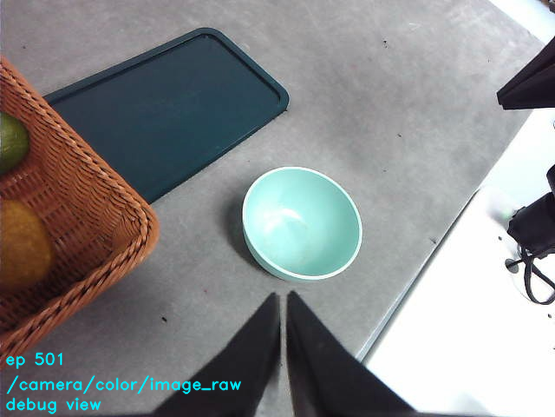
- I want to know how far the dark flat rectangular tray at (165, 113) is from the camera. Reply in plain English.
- Its depth is about 17.9 inches.
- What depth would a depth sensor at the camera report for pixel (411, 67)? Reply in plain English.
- Approximately 25.4 inches.
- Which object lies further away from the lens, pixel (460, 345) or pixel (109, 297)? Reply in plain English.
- Pixel (460, 345), it's more distant.
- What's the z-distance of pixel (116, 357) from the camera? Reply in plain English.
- It's 12.8 inches away.
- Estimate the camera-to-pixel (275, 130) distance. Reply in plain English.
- That's 19.5 inches.
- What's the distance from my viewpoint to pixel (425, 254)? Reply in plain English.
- About 18.4 inches.
